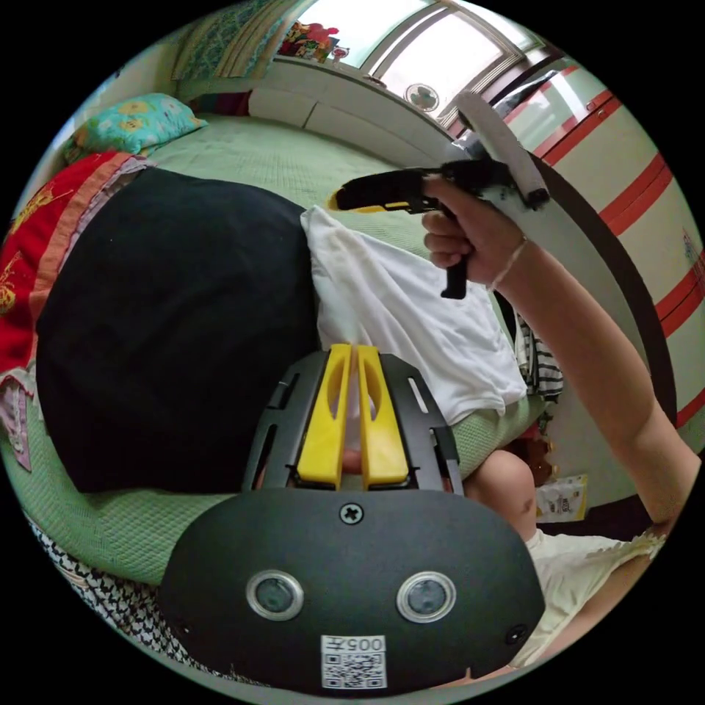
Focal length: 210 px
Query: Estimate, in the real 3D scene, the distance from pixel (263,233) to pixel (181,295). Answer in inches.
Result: 6.5 inches
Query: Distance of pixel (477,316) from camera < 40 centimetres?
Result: no
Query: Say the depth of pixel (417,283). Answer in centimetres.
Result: That's 48.7 centimetres.
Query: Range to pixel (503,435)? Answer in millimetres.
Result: I'd say 462 millimetres.
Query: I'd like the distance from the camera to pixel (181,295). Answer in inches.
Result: Maybe 6.6 inches.
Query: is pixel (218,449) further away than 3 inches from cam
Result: yes
